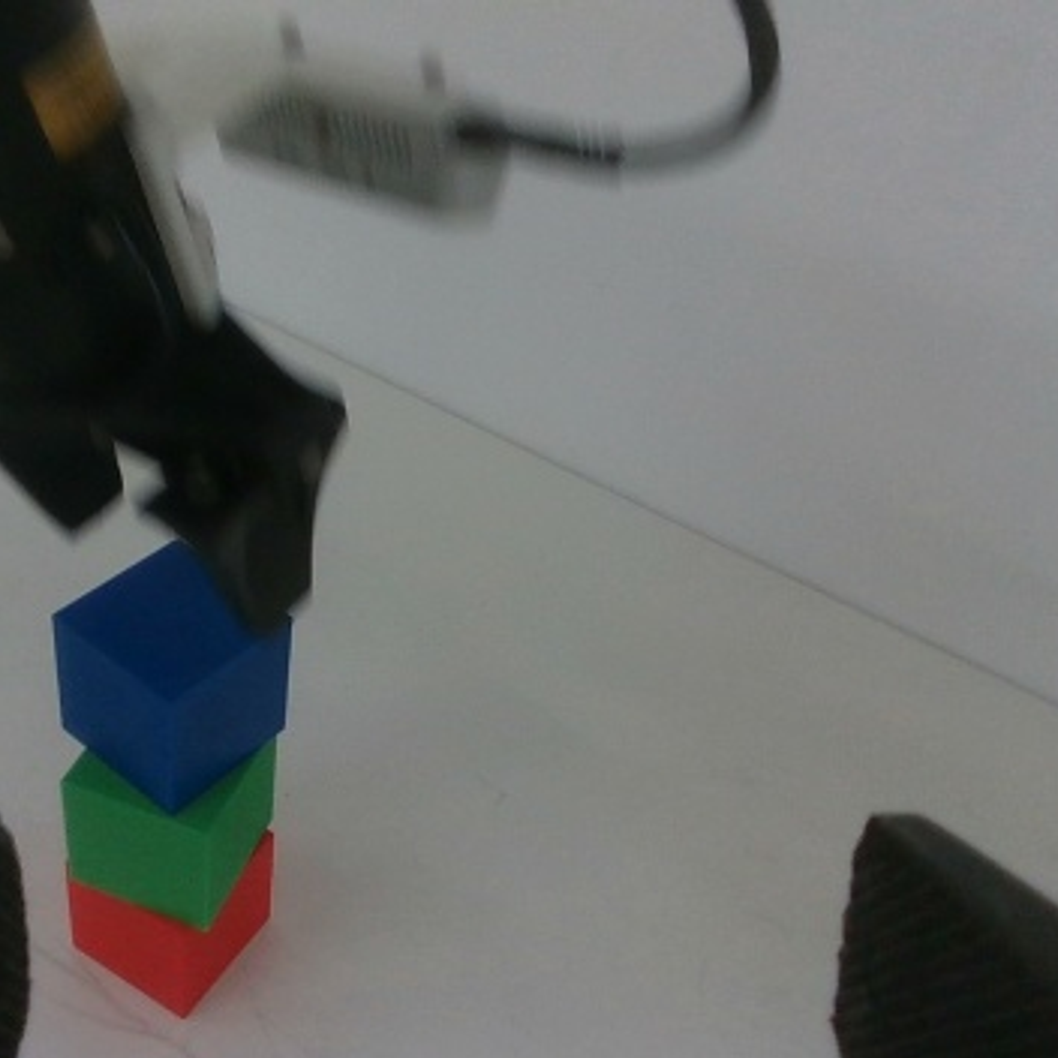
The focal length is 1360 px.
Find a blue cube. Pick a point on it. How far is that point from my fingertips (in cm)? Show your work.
Where the fingertips would meet: at (445, 901), depth ≈ 11.9 cm
Blue cube: at (172, 677), depth ≈ 37.8 cm
Forward = object depth - fingertip depth = 37.8 - 11.9 = 25.9 cm
Right of the fingertips ≈ -6.1 cm
Down from the fingertips ≈ 0.7 cm
Total distance = √(forward² + right² + down²) = √(25.9² + (-6.1)² + 0.7²) = 26.6 cm
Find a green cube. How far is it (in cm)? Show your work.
Position in the image: (160, 858)
Edge pixels: (67, 844), (262, 834)
Span in pixels = √((262 - 67)² + (844 - 834)²) = 195 px
Physical span ≈ 6.3 cm
Depth = focal length × physical span / span in pixels = 1360 × 6.3 / 195 = 43.9 cm
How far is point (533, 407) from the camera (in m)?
0.714
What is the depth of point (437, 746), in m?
0.562
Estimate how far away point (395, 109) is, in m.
0.315
